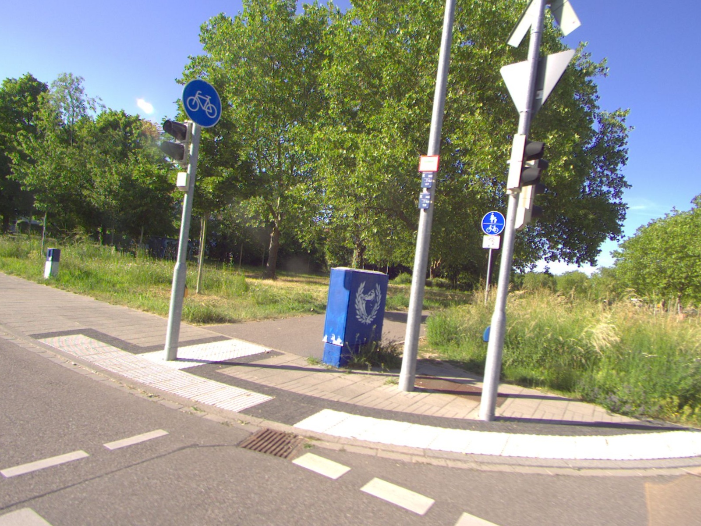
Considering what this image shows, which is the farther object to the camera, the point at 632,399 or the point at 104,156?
the point at 104,156

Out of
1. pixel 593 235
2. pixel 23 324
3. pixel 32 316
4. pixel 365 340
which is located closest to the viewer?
pixel 365 340

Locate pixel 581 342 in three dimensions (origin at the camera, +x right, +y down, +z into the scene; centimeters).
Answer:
(383, 127, 717)

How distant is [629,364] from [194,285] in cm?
1159

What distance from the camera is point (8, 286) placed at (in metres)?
10.6

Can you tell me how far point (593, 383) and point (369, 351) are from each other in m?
3.22

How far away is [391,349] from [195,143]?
4.18 metres

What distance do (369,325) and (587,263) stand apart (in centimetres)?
2672

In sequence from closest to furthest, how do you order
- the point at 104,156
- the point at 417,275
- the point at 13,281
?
the point at 417,275 → the point at 13,281 → the point at 104,156

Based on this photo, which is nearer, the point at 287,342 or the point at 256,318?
the point at 287,342

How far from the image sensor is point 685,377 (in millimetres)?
5651

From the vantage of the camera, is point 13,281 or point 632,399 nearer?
point 632,399

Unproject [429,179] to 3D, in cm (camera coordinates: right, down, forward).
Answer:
(100, -102, 555)

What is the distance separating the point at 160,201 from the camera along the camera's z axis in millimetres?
24658

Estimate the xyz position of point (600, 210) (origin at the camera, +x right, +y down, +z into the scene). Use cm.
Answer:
(1505, -306, 2624)

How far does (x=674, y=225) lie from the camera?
48.2m

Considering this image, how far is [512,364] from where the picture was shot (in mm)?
7277

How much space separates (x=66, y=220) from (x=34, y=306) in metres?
24.1

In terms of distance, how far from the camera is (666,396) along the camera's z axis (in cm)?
571

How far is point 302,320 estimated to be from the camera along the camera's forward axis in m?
9.98

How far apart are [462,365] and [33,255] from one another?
15585 mm

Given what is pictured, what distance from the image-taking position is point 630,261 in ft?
169

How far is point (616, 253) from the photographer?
5706 centimetres
